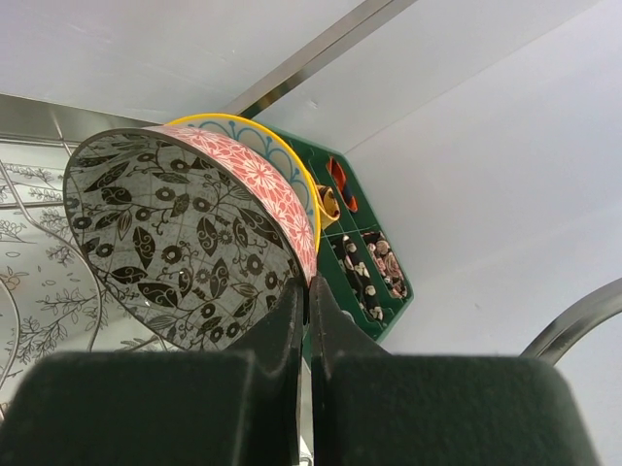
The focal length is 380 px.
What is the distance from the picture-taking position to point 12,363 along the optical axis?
183 mm

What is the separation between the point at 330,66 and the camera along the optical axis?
1.330ft

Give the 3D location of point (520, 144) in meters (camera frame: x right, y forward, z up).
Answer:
(0.287, 0.521, 0.128)

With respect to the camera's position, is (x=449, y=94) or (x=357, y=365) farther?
(x=449, y=94)

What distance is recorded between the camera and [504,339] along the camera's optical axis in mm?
540

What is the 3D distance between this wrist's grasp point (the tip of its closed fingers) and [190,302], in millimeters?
82

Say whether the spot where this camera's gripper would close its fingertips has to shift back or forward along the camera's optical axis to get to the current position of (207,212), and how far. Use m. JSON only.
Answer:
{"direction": "forward", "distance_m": 0.046}

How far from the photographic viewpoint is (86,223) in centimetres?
17.5

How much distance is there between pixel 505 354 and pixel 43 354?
550 millimetres

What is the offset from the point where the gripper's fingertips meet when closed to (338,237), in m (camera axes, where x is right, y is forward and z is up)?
(0.032, 0.278, 0.019)

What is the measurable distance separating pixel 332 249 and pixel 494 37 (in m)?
0.33

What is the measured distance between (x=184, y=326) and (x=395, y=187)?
459 millimetres

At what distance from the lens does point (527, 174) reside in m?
0.52

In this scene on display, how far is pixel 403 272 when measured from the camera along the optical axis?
56.0 centimetres

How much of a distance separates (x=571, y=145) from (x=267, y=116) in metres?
0.40

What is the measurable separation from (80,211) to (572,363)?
23.53 inches

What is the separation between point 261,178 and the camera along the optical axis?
143 mm

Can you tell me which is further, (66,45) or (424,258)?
(424,258)

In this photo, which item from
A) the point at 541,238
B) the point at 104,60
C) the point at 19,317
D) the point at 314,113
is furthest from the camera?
the point at 541,238

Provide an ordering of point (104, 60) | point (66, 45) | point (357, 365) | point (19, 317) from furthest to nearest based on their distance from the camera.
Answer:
point (104, 60)
point (66, 45)
point (19, 317)
point (357, 365)

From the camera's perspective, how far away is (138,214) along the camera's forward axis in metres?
0.19

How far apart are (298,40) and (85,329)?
0.923 feet

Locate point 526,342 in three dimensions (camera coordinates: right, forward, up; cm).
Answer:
(30.1, 53.0, -14.7)

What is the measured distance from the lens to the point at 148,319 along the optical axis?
196 millimetres

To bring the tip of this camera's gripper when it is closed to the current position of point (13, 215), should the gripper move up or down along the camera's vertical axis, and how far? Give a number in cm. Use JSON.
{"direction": "up", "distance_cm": 3.2}

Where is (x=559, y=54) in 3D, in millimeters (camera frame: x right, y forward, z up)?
(326, 497, 240)

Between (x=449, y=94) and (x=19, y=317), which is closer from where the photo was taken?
(x=19, y=317)
